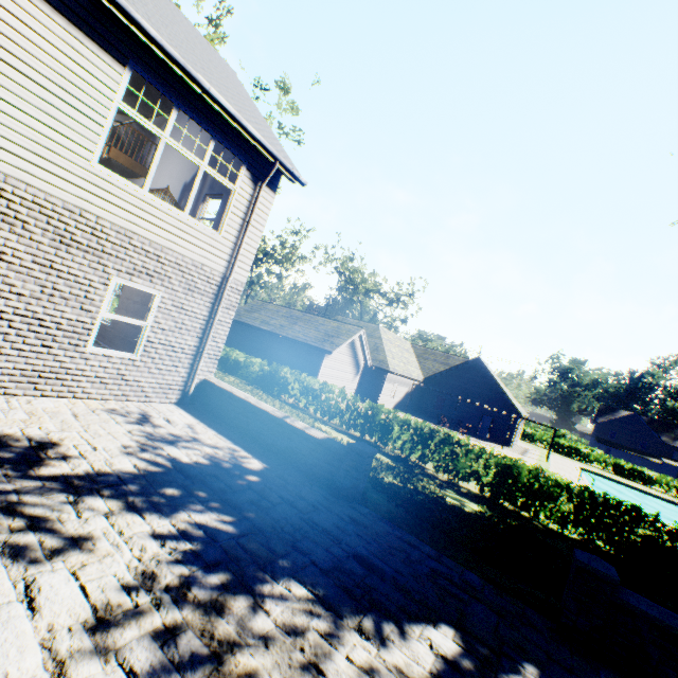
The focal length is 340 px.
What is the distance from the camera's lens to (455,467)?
44.3ft

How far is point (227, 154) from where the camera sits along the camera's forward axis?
10852 millimetres

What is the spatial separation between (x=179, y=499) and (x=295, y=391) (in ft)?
50.0

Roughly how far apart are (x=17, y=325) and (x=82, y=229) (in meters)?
1.99

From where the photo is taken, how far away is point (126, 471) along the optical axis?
476 centimetres

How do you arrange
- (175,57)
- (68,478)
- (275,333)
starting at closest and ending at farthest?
(68,478)
(175,57)
(275,333)

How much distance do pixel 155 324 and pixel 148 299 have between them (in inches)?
181

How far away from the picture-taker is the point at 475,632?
3.84 meters

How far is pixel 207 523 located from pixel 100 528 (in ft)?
3.70

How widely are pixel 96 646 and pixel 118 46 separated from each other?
8439mm

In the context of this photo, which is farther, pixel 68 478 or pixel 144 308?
pixel 144 308

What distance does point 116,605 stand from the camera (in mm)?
2762

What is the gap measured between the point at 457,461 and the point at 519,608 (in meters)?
9.13

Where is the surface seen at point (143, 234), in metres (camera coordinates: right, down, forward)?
(-4.05, -2.16, 7.03)

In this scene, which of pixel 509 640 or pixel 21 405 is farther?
pixel 21 405

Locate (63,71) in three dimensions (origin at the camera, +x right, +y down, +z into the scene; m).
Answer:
(-4.47, -4.33, 5.49)

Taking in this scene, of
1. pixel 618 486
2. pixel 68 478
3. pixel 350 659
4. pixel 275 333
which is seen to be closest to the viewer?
pixel 350 659

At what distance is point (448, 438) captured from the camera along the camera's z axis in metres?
13.8

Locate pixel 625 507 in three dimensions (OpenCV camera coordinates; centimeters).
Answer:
(954, 563, 1129)

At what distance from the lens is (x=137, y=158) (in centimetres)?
1441

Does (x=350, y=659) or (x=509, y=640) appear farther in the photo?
(x=509, y=640)

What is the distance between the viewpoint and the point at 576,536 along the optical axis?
12.1 m

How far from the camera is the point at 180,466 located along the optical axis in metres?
5.43
